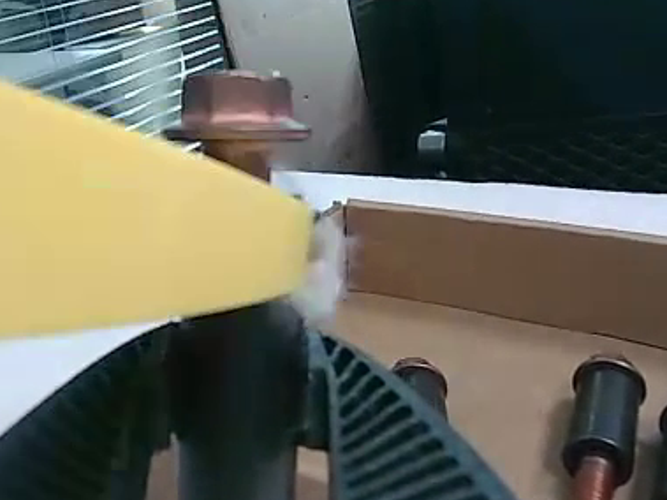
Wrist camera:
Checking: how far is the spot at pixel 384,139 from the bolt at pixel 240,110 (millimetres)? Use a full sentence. distance from the spot at pixel 384,139 to the bolt at pixel 240,110 is roughly 1338 mm
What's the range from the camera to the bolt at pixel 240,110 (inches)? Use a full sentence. From the viewpoint of this photo, the bolt at pixel 240,110 is 4.8 in away.
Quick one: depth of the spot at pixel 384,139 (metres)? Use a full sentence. Along the camera's viewing axis, the spot at pixel 384,139 is 1.443 m out.
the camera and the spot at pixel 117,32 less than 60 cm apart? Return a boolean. False
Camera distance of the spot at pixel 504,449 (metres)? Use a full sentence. The spot at pixel 504,449 sits 0.249 m from the camera.
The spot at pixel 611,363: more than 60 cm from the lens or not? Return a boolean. False
